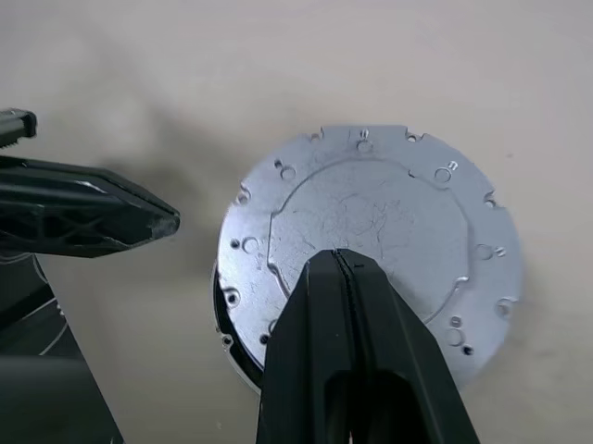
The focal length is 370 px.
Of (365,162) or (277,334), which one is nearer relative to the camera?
(277,334)

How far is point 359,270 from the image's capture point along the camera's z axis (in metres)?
0.08

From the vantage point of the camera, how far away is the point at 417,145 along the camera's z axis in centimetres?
11.4

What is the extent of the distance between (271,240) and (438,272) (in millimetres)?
47

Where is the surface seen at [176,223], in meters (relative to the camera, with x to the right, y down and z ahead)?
(-0.048, 0.000, 0.152)

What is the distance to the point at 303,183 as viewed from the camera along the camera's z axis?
0.11 meters

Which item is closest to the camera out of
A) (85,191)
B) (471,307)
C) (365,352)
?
(365,352)

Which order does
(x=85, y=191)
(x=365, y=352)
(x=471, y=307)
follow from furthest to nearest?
(x=85, y=191) → (x=471, y=307) → (x=365, y=352)

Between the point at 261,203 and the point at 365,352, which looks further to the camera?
the point at 261,203

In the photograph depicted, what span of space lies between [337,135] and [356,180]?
0.058 ft

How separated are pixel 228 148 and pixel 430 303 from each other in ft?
0.48

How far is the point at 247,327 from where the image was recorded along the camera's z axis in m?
0.10

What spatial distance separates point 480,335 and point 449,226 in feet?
0.10

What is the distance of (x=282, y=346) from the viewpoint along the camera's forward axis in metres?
0.06

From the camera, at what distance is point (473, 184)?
0.345 ft

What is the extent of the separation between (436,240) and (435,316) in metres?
0.02

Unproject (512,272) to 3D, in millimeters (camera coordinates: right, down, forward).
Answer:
(58, 13, 96)

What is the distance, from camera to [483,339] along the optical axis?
92 mm

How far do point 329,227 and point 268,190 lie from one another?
2.3 cm

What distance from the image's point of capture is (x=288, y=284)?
0.10 meters

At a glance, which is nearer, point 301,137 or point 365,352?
point 365,352

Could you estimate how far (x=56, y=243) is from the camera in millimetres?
141

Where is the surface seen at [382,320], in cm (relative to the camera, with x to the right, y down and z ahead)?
(1.6, 1.7, 6.4)
